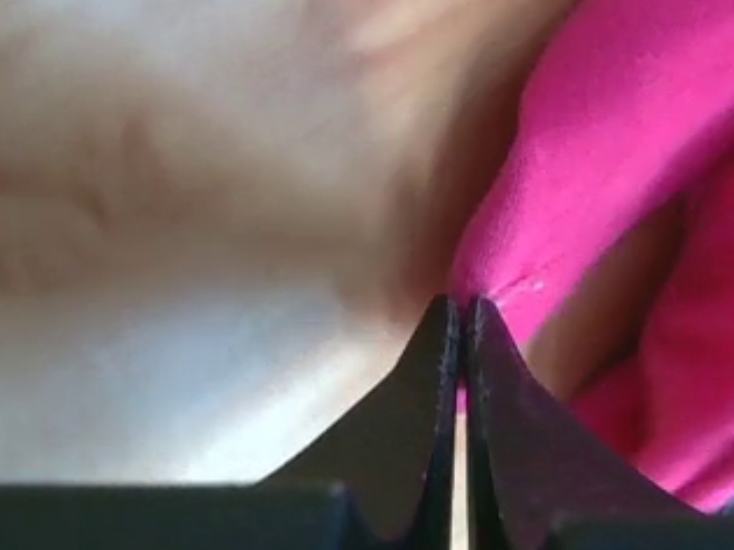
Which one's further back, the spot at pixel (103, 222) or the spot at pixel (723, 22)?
The spot at pixel (723, 22).
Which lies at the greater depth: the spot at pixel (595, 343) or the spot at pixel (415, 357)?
That would be the spot at pixel (595, 343).
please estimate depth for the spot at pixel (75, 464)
Roughly 12.7 centimeters from the viewpoint.
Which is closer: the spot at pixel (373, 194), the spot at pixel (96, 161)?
The spot at pixel (96, 161) is in front.
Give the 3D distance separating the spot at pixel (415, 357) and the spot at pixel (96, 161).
Approximately 4.5 centimeters.
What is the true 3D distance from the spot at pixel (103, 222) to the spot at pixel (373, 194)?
Best guess: 4.3 centimeters.
